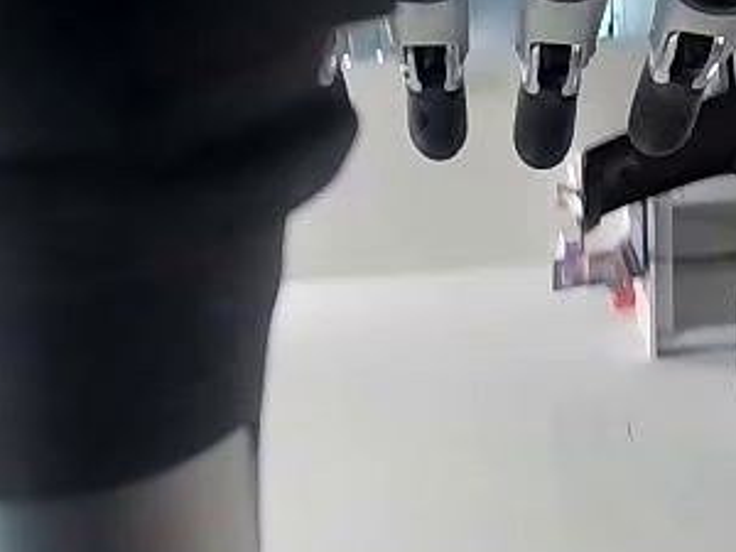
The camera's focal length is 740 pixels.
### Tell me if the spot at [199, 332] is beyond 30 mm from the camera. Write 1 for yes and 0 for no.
1

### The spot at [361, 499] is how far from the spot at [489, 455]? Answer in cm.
23 cm

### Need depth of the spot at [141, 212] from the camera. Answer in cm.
6 cm

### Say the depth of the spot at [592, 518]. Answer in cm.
105 cm

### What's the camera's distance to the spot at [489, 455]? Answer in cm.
124 cm

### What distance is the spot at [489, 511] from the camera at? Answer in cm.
111 cm

